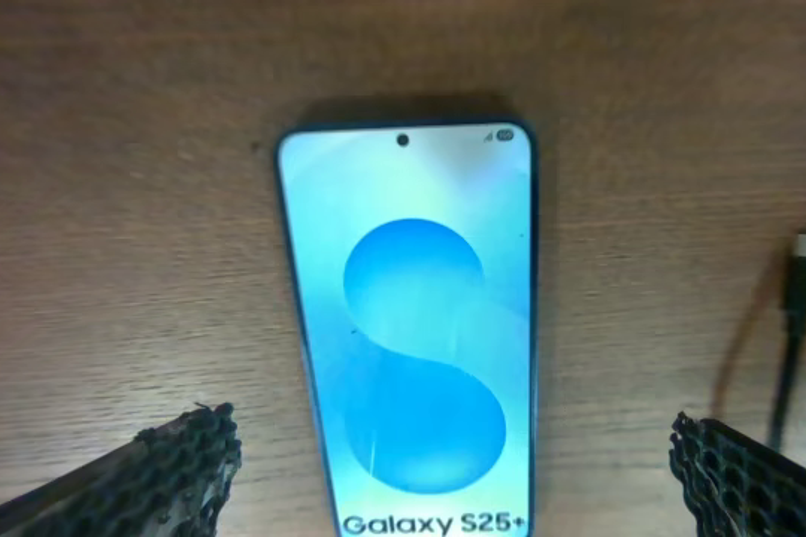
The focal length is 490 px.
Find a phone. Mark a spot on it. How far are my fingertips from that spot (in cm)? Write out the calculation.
Where the fingertips would meet: pixel (459, 440), depth ≈ 9.5 cm
Phone: pixel (409, 196), depth ≈ 13.9 cm
Forward = object depth − fingertip depth = 13.9 − 9.5 = 4.4 cm
Right of the fingertips ≈ -1.5 cm
Down from the fingertips ≈ -5.5 cm
Total distance = √(forward² + right² + down²) = √(4.4² + (-1.5)² + (-5.5)²) = 7.2 cm
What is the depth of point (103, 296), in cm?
15.8
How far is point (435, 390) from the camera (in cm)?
16.1
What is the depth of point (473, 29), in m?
0.13
